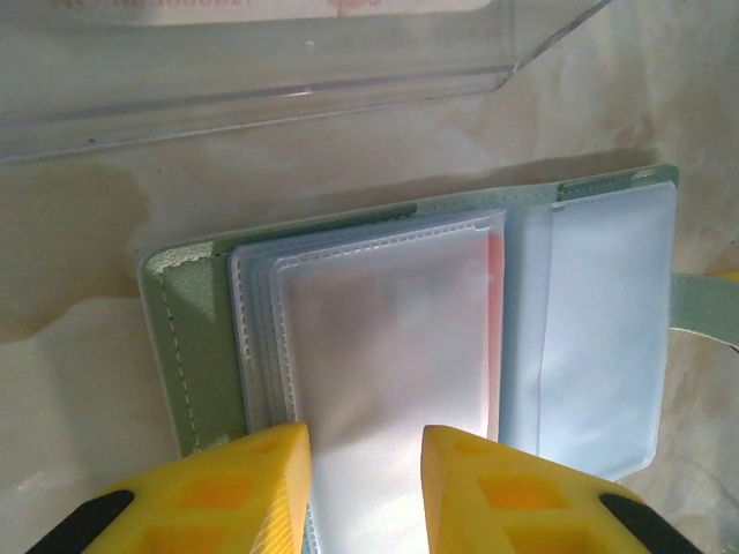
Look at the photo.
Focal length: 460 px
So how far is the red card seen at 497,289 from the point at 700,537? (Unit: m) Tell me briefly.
distance from the red card seen at 497,289 to the point at 700,537 is roughly 0.256m

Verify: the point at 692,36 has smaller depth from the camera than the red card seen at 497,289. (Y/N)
N.

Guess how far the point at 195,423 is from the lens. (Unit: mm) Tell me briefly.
In this image, the depth of the point at 195,423 is roughly 92mm.

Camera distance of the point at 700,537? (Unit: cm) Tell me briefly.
The distance between the lens and the point at 700,537 is 25.2cm.

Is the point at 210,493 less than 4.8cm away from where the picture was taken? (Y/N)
N.

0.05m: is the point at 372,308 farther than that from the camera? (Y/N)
Y.

